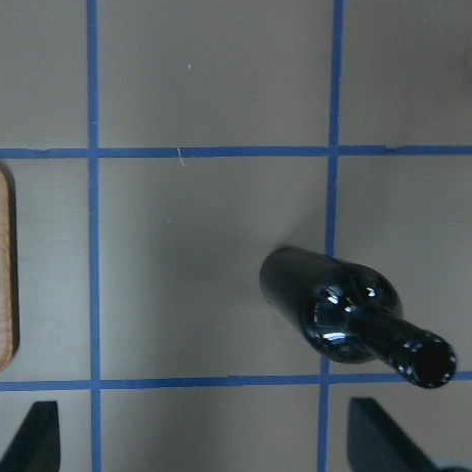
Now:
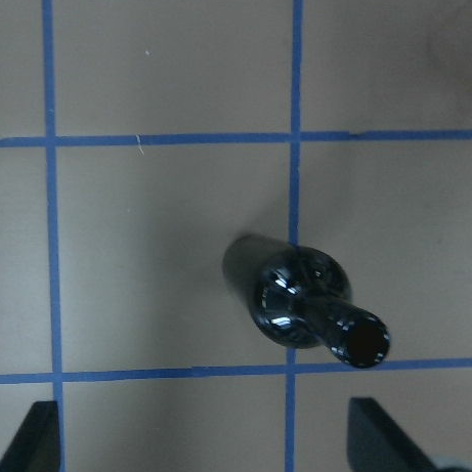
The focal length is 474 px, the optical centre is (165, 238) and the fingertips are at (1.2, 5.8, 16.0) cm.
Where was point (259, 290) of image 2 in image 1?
[310, 306]
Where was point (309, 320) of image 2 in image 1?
[366, 338]
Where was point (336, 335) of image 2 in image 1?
[403, 356]
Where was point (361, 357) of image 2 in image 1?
[429, 378]
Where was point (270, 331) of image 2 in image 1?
[320, 345]
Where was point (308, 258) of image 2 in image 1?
[357, 275]
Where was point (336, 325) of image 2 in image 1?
[403, 347]
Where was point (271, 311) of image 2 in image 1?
[323, 326]
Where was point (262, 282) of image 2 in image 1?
[313, 298]
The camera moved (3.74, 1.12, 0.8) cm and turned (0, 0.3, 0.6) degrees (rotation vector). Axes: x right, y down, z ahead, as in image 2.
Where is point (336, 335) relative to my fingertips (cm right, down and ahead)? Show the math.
Match in image 1: (403, 356)
Lens distortion: small
Without the rotation = (403, 356) rotated by (0, -0.3, -0.6) degrees = (401, 353)
Parallax in x = 401 - 336 = 65 px
Pixels from centre = 401 - 165 = 236 px
Depth = (focal length × move right - pixels from centre × move ahead) / parallax = (474 × 3.74 - 236 × 0.8) / 65 = (1772.76 - 188.8) / 65 = 1583.96 / 65 = 24.4 cm
Right of the camera = (x - centre x) × depth / focal length = (336 - 165) × 24.4 / 474 = 8.8 cm
Down from the camera = (y - centre y) × depth / focal length = (335 - 238) × 24.4 / 474 = 5.0 cm
From the fingertips = (right, down, depth) - fingertips = (8.8, 5.0, 24.4) - (1.2, 5.8, 16.0) = (7.6, -0.8, 8.4) cm
Would closing now pinch that exact spot? no
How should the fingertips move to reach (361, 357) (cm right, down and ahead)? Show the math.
Match in image 1: (429, 378)
Lens distortion: small
Without the rotation = (429, 378) rotated by (0, -0.3, -0.6) degrees = (427, 375)
Parallax in x = 427 - 361 = 66 px
Pixels from centre = 427 - 165 = 262 px
Depth = (focal length × move right - pixels from centre × move ahead) / parallax = (474 × 3.74 - 262 × 0.8) / 66 = (1772.76 - 209.6) / 66 = 1563.16 / 66 = 23.7 cm
Right of the camera = (x - centre x) × depth / focal length = (361 - 165) × 23.7 / 474 = 9.8 cm
Down from the camera = (y - centre y) × depth / focal length = (357 - 238) × 23.7 / 474 = 5.9 cm
From the fingertips = (right, down, depth) - fingertips = (9.8, 5.9, 23.7) - (1.2, 5.8, 16.0) = (8.6, 0.1, 7.7) cm
Would closing now pinch that exact spot? no
